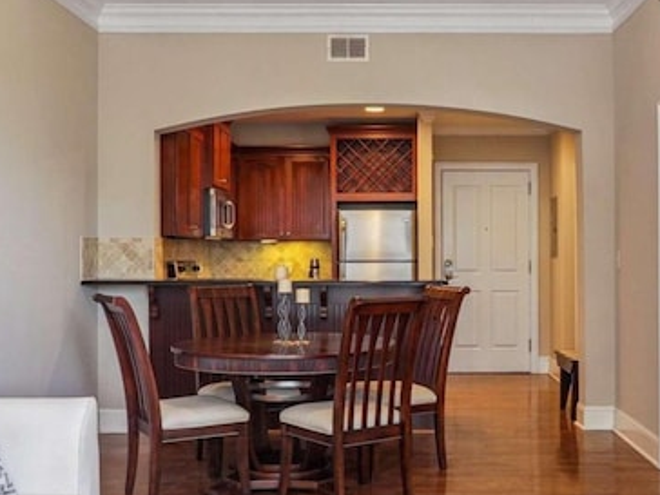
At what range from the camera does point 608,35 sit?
5.28 metres

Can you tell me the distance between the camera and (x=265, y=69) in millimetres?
5473

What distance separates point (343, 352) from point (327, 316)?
1965 millimetres

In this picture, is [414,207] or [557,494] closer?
[557,494]

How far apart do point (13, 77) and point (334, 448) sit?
258 centimetres

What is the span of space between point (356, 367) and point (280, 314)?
95 cm

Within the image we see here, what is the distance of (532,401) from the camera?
257 inches

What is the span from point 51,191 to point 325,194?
3.84 m

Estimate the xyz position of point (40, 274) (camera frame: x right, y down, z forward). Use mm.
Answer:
(-1629, 161, 4686)

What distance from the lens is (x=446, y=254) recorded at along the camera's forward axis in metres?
8.55

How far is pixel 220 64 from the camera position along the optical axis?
5.50m

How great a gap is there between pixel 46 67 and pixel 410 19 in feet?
7.46

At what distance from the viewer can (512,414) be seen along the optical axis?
5.97 m

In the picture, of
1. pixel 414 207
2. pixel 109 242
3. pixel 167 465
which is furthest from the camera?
pixel 414 207

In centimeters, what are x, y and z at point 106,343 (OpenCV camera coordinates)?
(-150, 66, 551)

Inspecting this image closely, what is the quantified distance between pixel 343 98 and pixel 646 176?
2.06m

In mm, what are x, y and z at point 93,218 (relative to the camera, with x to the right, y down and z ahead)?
(-1561, -186, 5476)

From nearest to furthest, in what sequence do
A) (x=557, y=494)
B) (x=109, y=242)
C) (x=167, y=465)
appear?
(x=557, y=494) < (x=167, y=465) < (x=109, y=242)

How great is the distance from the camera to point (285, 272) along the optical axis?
414 centimetres

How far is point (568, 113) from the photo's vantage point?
17.5 feet

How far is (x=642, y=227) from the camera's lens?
4617mm

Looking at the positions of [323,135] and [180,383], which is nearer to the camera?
[180,383]

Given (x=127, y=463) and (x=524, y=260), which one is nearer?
(x=127, y=463)
